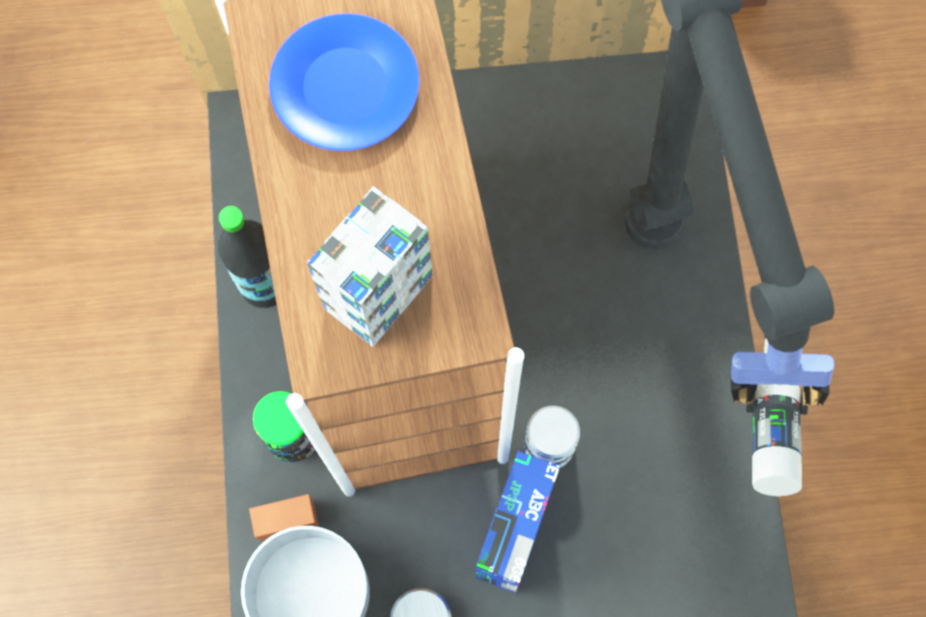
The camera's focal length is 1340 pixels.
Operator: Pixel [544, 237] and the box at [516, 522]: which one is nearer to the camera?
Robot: the box at [516, 522]
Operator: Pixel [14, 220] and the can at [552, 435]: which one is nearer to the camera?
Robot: the can at [552, 435]
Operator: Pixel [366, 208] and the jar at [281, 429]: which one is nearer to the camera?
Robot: pixel [366, 208]
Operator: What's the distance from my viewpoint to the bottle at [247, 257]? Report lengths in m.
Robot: 1.84 m
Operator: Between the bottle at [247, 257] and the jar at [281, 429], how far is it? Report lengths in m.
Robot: 0.24 m
